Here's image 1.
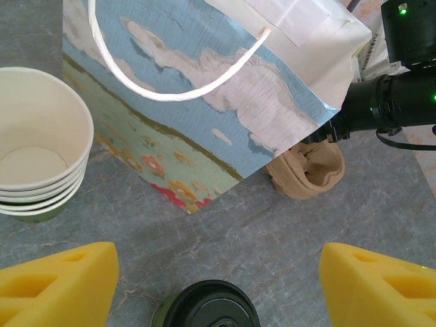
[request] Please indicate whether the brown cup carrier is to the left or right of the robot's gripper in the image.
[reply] right
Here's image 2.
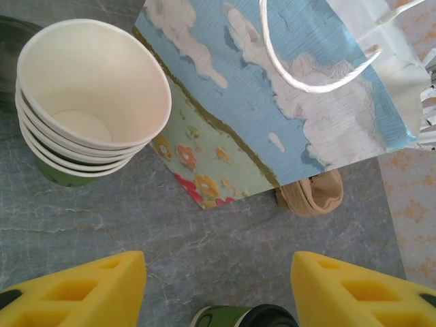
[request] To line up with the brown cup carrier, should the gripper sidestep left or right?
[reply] right
